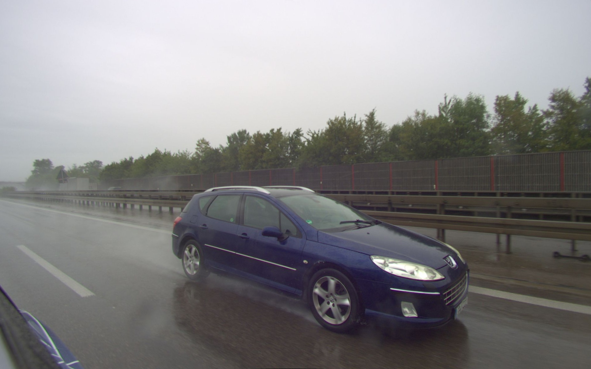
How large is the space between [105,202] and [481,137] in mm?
29482

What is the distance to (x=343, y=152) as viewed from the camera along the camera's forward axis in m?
32.8

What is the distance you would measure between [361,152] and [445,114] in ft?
28.8

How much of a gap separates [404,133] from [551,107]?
1200 centimetres

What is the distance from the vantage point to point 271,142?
142 ft

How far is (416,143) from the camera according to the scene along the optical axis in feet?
88.7

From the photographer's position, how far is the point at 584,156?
1982 cm

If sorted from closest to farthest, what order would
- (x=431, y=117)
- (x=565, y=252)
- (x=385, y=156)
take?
(x=565, y=252)
(x=385, y=156)
(x=431, y=117)

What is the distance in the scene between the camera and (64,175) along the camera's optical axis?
106 feet

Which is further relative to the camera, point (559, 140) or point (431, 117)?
point (431, 117)

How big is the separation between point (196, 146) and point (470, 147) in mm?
44705

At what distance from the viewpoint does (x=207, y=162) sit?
49.9m

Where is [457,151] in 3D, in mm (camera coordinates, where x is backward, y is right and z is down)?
(-27075, 14716, -2747)

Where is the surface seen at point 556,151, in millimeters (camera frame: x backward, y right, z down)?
(-20950, 18140, -2146)

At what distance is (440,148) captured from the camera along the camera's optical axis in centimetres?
2693

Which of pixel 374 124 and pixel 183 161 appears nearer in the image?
pixel 374 124

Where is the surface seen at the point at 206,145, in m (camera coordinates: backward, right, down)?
(-55.85, -15.43, -6.65)

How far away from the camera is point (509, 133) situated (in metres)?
24.3

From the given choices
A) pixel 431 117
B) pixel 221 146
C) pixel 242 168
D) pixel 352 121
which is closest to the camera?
pixel 431 117

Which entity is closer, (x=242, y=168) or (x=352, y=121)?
(x=352, y=121)

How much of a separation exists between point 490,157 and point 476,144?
68.6 inches

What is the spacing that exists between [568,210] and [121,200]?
21.4 meters

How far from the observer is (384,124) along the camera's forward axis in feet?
104
